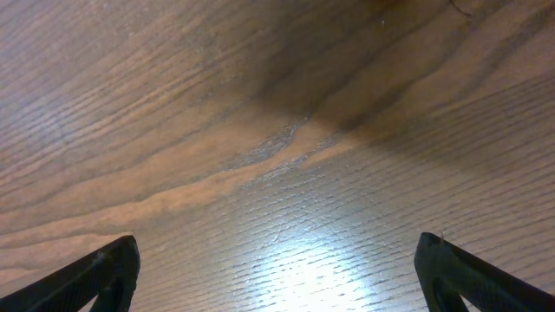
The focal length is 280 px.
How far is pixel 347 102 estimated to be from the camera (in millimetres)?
167

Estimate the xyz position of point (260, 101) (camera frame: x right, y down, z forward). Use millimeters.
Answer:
(-9, -34, 181)

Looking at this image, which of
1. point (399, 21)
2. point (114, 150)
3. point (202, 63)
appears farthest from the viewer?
point (114, 150)

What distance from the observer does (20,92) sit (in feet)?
0.760

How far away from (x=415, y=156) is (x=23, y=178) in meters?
0.302

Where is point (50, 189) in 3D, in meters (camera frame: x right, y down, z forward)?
(-0.184, 0.028, 0.228)

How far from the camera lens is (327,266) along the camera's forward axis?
174 millimetres

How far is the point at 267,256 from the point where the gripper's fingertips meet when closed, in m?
0.095

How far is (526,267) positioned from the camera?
148 millimetres

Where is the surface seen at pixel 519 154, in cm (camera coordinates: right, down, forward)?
(12.8, 0.0, 14.6)

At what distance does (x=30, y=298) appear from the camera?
60 millimetres

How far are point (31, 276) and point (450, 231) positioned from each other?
0.322m

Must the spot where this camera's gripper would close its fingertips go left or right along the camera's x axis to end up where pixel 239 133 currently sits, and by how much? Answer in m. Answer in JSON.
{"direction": "left", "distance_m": 0.023}

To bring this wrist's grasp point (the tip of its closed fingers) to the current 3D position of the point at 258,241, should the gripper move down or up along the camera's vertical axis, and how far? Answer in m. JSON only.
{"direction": "down", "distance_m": 0.022}

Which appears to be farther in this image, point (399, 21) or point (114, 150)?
point (114, 150)

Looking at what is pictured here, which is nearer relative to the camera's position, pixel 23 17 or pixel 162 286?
pixel 162 286

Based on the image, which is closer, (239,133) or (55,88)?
(239,133)

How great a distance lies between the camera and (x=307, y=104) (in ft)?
0.568

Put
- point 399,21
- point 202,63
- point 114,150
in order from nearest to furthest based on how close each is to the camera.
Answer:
point 399,21 < point 202,63 < point 114,150

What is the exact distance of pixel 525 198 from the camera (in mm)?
146

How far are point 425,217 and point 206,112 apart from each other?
150 millimetres

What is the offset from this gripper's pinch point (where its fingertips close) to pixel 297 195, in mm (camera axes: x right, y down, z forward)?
(15, -9, 82)

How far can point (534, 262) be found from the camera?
0.147 meters

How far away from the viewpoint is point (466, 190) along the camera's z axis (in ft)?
0.503

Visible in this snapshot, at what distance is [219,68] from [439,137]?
140 mm

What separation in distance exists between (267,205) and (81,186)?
15.3 cm
